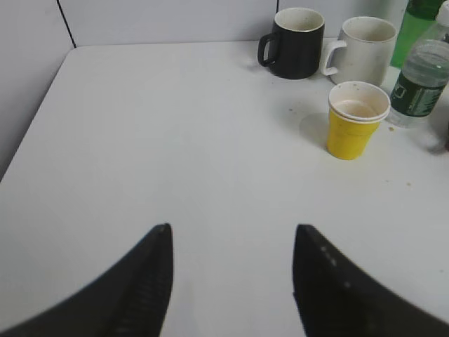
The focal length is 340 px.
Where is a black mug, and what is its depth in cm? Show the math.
Pixel: (295, 41)
Edge pixels: (260, 38), (321, 46)
Apparent size = √((321 − 260)² + (46 − 38)²) = 62 px
Real size ≈ 10.3 cm
Depth = focal length × real size ÷ apparent size = 340 × 10.3 ÷ 62 = 56.5 cm
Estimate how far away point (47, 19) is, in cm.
57.3
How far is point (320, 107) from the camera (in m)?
0.541
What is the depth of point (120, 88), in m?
0.571
